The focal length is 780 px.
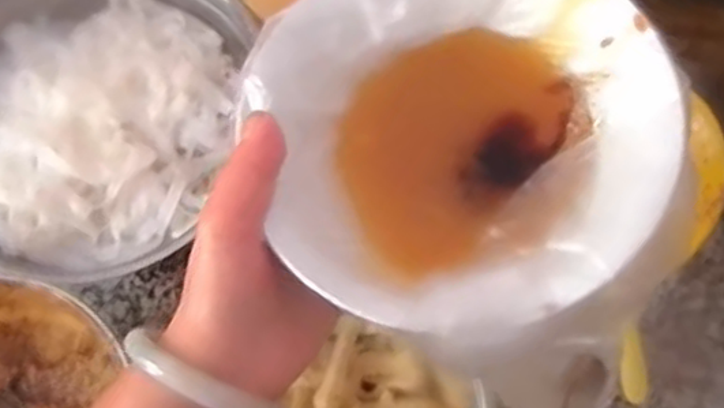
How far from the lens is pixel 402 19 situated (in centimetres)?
37.8

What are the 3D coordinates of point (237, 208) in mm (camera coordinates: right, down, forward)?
(-49, 2, 322)

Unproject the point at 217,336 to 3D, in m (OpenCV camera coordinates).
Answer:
(-0.058, 0.054, 0.326)

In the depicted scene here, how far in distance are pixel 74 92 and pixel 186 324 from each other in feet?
1.09

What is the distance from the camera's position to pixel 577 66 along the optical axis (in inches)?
14.59

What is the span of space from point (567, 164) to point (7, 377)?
0.41 meters

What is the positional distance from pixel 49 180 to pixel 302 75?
0.29m

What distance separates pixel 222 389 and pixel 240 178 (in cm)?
8.8

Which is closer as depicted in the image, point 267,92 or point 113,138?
point 267,92

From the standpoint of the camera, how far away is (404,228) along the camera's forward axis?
36.4 centimetres

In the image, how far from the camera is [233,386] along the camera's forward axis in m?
0.33

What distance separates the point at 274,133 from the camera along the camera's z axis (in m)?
0.34

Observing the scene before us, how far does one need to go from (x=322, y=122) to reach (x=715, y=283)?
365 mm

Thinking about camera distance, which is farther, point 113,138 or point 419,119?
point 113,138

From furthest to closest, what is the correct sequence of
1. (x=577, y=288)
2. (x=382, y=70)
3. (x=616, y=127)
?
(x=382, y=70)
(x=616, y=127)
(x=577, y=288)

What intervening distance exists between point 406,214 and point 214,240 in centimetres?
9.2

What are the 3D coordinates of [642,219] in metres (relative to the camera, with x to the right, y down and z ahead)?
(0.118, 0.006, 0.314)

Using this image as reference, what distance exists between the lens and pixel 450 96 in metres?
0.38

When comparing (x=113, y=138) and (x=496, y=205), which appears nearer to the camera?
(x=496, y=205)

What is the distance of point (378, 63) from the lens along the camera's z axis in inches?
15.13

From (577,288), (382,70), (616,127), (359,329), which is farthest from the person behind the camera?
(359,329)

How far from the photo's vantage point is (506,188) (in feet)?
1.19

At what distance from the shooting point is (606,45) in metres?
0.36
